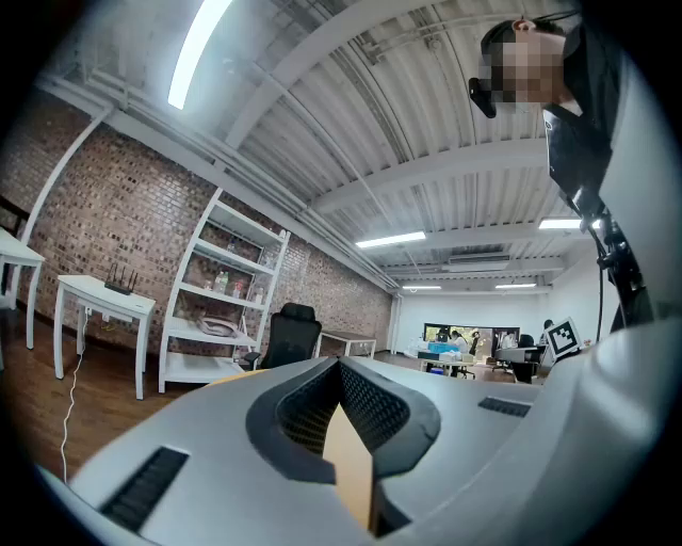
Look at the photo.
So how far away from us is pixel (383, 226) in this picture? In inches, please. Approximately 117.6 inches
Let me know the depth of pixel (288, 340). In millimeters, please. Approximately 1344 millimeters
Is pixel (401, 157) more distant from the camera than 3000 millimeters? No
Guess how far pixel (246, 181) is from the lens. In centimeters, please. Approximately 193.4 centimeters
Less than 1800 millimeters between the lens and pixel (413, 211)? No
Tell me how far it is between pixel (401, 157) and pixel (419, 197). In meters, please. Approximately 0.735 meters
